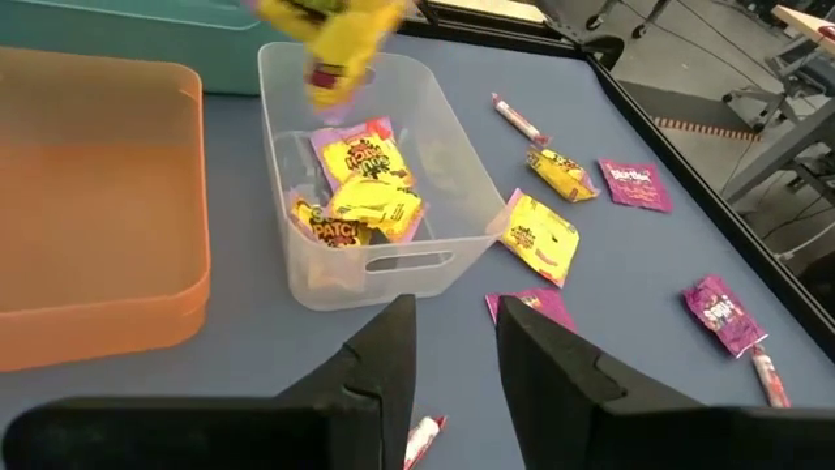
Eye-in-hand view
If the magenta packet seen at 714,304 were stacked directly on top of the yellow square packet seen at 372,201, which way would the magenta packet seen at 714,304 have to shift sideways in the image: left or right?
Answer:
left
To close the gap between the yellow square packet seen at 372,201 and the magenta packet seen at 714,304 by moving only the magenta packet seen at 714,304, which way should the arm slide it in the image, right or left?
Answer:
left
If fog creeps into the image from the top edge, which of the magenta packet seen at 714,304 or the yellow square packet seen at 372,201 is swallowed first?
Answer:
the yellow square packet
